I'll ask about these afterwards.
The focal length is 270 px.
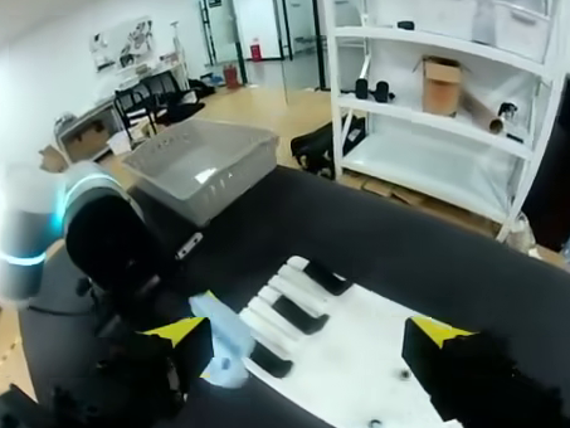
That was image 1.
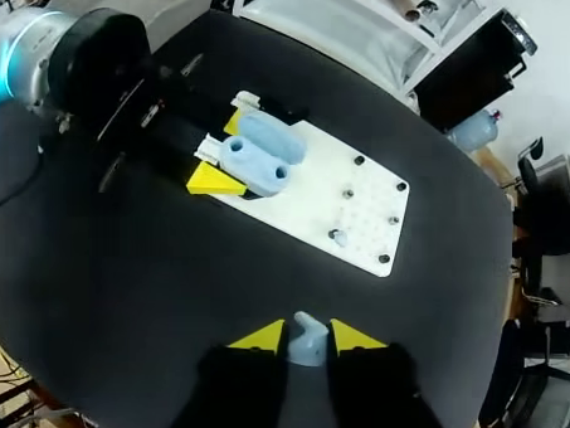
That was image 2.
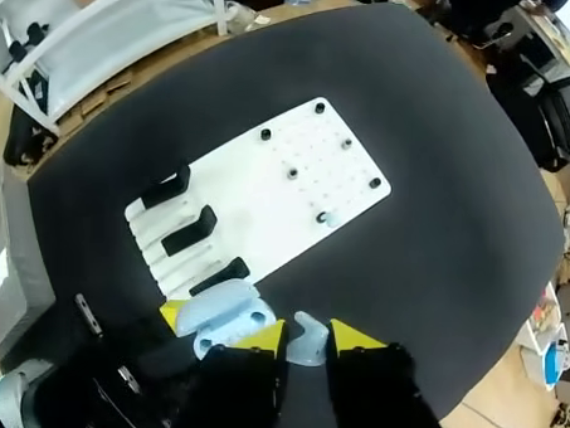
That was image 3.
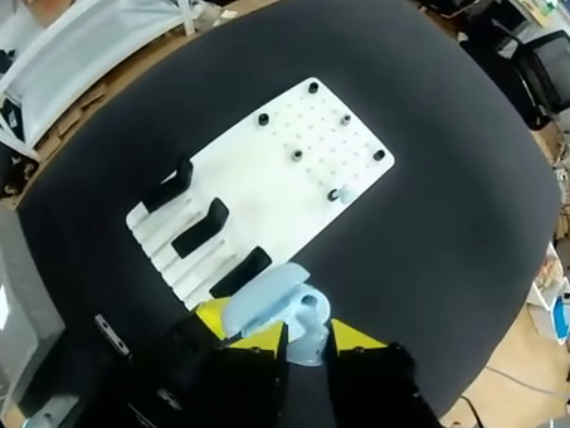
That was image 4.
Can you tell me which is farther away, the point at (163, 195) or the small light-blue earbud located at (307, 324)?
The point at (163, 195)

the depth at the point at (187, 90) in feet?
1.0 feet

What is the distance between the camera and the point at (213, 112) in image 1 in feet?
10.7 feet

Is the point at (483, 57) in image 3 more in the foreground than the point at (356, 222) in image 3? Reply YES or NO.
NO

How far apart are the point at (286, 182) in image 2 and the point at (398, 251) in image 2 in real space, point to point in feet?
0.8 feet

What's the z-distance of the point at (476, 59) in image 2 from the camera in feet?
3.3 feet

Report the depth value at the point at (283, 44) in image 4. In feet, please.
1.1 feet

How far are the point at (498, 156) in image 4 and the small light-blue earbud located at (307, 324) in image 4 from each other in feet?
1.5 feet

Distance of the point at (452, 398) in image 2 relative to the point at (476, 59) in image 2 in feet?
5.2 feet

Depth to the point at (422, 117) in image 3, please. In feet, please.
1.1 feet

